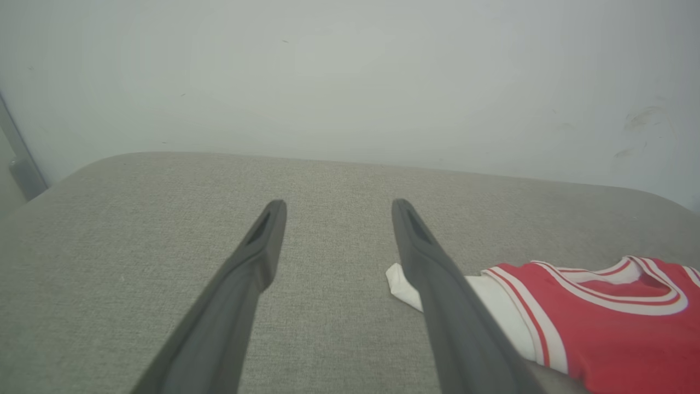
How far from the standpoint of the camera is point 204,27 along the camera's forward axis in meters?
0.47

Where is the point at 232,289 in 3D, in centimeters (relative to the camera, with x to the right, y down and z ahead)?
(-2.9, 2.5, 6.6)

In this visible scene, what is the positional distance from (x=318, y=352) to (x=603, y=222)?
16.94 inches

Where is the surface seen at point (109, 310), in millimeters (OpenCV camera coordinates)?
(-181, 93, 196)

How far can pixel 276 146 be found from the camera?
0.60 meters

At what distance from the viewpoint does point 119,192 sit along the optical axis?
0.32m

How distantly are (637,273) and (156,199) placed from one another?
1.822 ft

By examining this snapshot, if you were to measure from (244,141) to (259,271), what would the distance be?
1.871 ft

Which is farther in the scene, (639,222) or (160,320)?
(639,222)

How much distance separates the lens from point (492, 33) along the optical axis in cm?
50.0

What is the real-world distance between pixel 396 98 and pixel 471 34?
7.01 inches

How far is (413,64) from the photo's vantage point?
52.3cm

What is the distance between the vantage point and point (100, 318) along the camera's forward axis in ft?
0.62

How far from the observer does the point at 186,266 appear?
0.23 meters

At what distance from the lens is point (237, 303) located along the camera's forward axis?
64 mm

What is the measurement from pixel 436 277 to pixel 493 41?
0.59 meters

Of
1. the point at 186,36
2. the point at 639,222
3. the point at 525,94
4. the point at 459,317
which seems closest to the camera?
the point at 459,317

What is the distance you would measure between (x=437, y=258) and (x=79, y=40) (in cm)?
72.3

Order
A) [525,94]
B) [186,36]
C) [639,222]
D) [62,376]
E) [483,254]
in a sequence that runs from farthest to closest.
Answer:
[525,94] → [186,36] → [639,222] → [483,254] → [62,376]

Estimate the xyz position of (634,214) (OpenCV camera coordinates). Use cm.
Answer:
(45.6, 4.1, 40.1)

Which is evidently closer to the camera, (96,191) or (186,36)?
(96,191)

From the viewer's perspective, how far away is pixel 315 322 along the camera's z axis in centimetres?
20.6

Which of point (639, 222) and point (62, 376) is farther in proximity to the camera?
point (639, 222)
